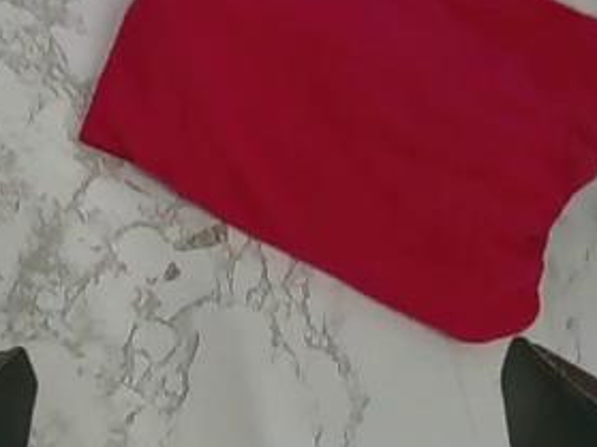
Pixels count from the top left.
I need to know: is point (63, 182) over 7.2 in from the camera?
Yes.
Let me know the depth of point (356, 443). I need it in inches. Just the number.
13.0
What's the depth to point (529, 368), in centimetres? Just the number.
13.6
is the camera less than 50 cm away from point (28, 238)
Yes.
